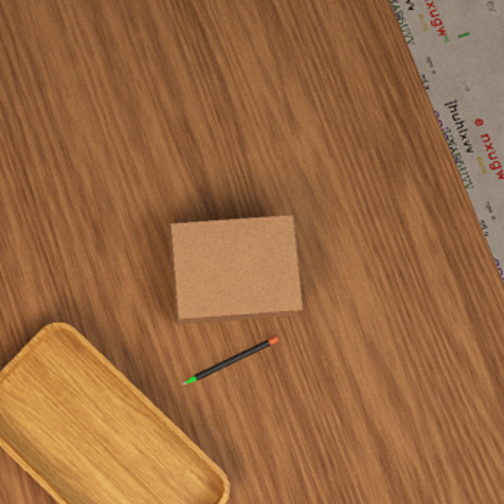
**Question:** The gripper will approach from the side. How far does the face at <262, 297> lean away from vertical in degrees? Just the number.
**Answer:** 90

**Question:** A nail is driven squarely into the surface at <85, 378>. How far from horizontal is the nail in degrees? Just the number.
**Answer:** 90

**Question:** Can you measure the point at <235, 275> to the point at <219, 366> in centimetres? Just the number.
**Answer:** 10.7

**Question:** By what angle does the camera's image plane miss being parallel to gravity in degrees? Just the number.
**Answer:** 79

